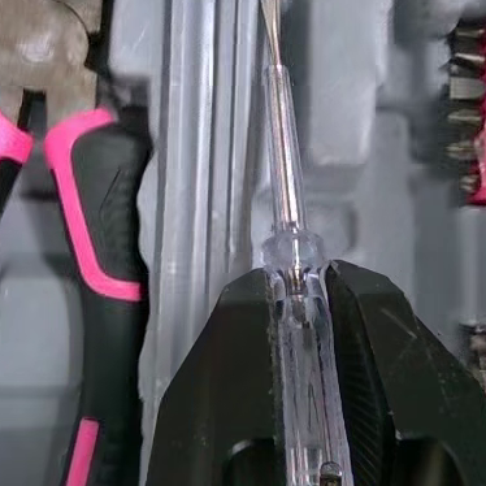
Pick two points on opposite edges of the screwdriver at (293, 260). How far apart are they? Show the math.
Physical size ≈ 1.2 cm
Edges: (264, 264), (324, 257)
Size in pixels = √((324 - 264)² + (264 - 257)²) = 60 px
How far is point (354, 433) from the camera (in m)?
0.072
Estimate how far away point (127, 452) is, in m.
0.107
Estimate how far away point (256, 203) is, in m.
0.114
